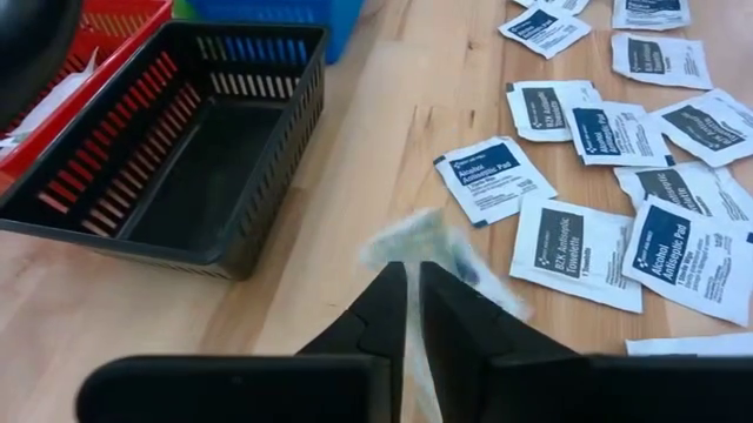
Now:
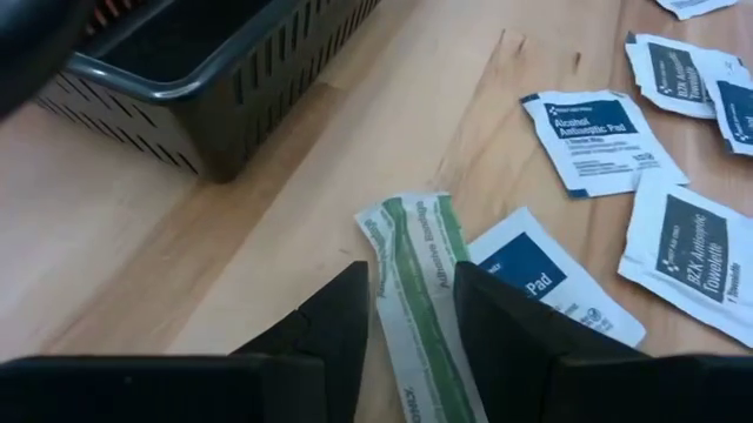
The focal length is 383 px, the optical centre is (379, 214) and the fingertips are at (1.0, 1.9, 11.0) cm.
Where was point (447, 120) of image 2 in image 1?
[384, 192]
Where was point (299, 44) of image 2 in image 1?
[276, 173]
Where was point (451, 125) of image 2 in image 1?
[387, 195]
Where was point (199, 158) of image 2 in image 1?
[229, 273]
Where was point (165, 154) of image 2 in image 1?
[206, 273]
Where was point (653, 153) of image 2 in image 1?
[532, 178]
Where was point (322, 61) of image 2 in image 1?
[292, 173]
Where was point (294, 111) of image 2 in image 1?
[279, 217]
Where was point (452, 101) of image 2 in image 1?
[385, 176]
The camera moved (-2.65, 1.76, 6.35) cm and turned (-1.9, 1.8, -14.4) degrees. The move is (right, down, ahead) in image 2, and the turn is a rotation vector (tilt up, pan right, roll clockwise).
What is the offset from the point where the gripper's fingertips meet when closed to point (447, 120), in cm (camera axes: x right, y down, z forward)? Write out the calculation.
In image 1: (384, 192)
Lens distortion: small
With the camera's turn undone = (384, 192) rotated by (1.9, -1.8, 14.4) degrees = (379, 180)
Disparity in x = 379 − 447 = -68 px
Pixels from centre = 379 − 379 = 0 px
Depth = (focal length × move right − pixels from centre × move ahead) / disparity = (383 × (-2.65) − 0 × 6.35) / (-68) = (-1014.95 − 0) / (-68) = -1014.95 / (-68) = 14.9 cm
Right of the camera = (x − centre x) × depth / focal length = (447 − 379) × 14.9 / 383 = 2.6 cm
Down from the camera = (y − centre y) × depth / focal length = (120 − 214) × 14.9 / 383 = -3.7 cm
Offset = (right, down, depth) − fingertips = (2.6, -3.7, 14.9) − (1.0, 1.9, 11.0) = (1.6, -5.6, 3.9) cm
If I closed now, would that point be between the fingertips? no
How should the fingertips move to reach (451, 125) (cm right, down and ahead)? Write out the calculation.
In image 1: (387, 195)
Lens distortion: small
With the camera's turn undone = (387, 195) rotated by (1.9, -1.8, 14.4) degrees = (381, 183)
Disparity in x = 381 − 451 = -70 px
Pixels from centre = 381 − 379 = 2 px
Depth = (focal length × move right − pixels from centre × move ahead) / disparity = (383 × (-2.65) − 2 × 6.35) / (-70) = (-1014.95 − 12.7) / (-70) = -1027.65 / (-70) = 14.7 cm
Right of the camera = (x − centre x) × depth / focal length = (451 − 379) × 14.7 / 383 = 2.8 cm
Down from the camera = (y − centre y) × depth / focal length = (125 − 214) × 14.7 / 383 = -3.4 cm
Offset = (right, down, depth) − fingertips = (2.8, -3.4, 14.7) − (1.0, 1.9, 11.0) = (1.8, -5.3, 3.7) cm
If I closed now, would that point be between the fingertips? no
